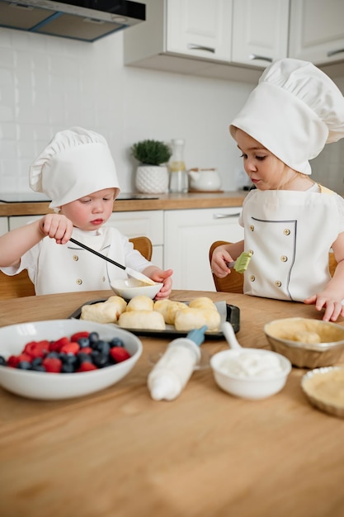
Prompt: Tell me the distance between the camera and the dark baking tray at (171, 329).
a) 1.5 m b) 2.8 m
Response: a

Prompt: Give the 3D distance separating the beige ceramic bowl at (134, 288) and the child's white chef hat at (73, 167).
a) 0.5 m b) 0.3 m c) 0.2 m d) 0.1 m
Response: a

Prompt: Say the depth of the silicone pastry brush at (116, 263).
a) 5.1 m b) 3.0 m c) 8.5 m d) 1.8 m
Response: d

